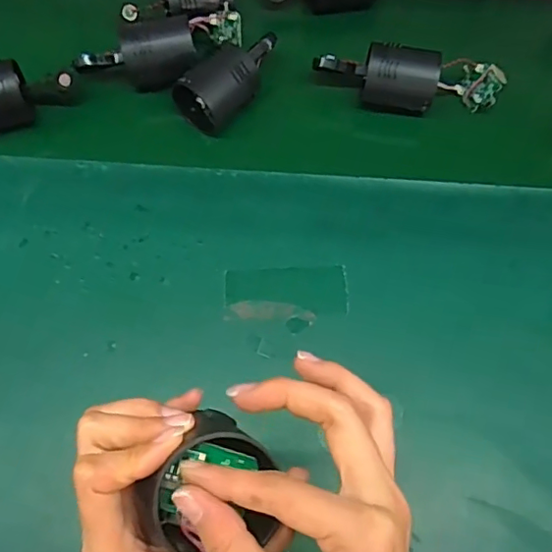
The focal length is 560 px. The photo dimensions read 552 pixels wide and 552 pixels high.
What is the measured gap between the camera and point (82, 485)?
218 millimetres

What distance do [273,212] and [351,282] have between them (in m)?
0.09

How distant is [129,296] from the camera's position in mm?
459

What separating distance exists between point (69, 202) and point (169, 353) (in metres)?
0.17

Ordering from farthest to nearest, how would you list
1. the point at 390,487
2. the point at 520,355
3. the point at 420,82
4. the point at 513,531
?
the point at 420,82
the point at 520,355
the point at 513,531
the point at 390,487

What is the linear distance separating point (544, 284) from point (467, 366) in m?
0.11

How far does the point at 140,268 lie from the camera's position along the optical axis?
1.545 feet

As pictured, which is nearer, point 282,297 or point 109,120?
point 282,297

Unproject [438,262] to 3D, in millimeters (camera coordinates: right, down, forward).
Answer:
(138, -11, 477)

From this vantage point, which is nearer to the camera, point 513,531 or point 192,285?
point 513,531

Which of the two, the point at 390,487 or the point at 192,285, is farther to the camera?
the point at 192,285

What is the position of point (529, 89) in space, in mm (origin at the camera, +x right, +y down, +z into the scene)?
(453, -332, 1001)

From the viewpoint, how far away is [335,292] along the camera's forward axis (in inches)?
18.37

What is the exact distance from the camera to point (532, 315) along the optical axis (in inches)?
18.64

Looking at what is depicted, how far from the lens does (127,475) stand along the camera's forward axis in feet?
0.73

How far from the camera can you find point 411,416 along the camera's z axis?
0.42 metres

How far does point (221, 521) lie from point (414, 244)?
320 mm

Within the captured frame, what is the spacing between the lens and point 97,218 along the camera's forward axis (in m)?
0.49

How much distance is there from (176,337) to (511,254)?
29.6 centimetres

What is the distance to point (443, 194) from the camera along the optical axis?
49.5 centimetres

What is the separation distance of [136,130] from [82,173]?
9.3 centimetres

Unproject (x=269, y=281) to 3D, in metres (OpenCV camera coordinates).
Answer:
(-0.005, 0.005, 0.469)

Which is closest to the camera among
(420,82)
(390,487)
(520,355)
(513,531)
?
(390,487)
